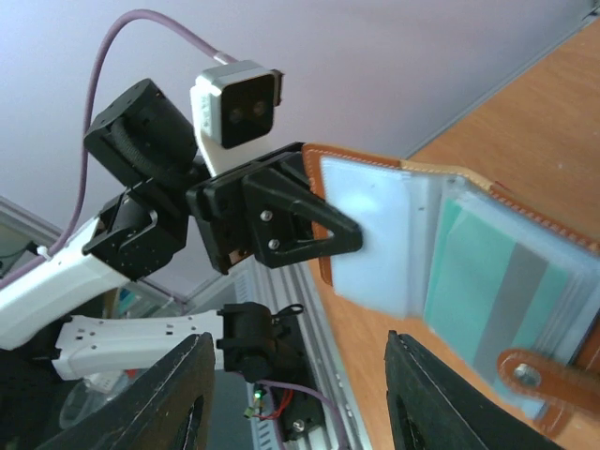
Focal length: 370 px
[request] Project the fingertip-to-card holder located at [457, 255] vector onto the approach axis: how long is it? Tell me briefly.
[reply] Something like 7.1cm.
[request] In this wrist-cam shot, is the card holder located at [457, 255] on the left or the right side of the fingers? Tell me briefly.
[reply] Right.
